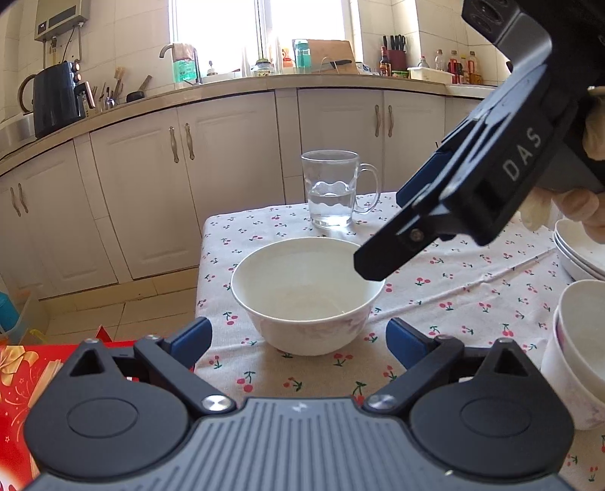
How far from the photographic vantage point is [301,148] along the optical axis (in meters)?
1.075

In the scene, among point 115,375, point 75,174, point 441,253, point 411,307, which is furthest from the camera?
point 75,174

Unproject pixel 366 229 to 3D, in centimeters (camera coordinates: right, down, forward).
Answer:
(9.3, -3.5, 38.5)

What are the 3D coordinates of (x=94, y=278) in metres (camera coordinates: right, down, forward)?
(-0.962, 0.114, 1.065)

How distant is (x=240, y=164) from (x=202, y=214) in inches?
10.03

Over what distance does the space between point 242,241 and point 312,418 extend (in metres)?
0.333

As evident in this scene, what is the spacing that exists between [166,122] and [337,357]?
102.6 cm

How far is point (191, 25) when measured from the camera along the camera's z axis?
111.5 centimetres

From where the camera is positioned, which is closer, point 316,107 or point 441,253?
point 441,253

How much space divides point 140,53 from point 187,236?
3.501ft

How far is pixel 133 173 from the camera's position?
92.6 cm

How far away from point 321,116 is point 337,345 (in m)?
1.047

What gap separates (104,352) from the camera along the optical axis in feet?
0.245

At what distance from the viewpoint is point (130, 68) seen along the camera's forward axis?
3.439 ft

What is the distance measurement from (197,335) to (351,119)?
1151 mm

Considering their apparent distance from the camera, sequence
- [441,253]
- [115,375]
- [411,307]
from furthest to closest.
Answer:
[441,253], [411,307], [115,375]

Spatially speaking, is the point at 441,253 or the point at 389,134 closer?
the point at 441,253

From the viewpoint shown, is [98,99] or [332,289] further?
[98,99]

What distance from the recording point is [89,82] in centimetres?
98.0

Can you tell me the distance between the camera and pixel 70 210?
2.924 feet

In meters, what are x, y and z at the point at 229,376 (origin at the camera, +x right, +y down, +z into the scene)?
(-0.050, 0.088, 0.185)

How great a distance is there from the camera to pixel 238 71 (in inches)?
49.01

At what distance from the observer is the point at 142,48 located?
1020 mm
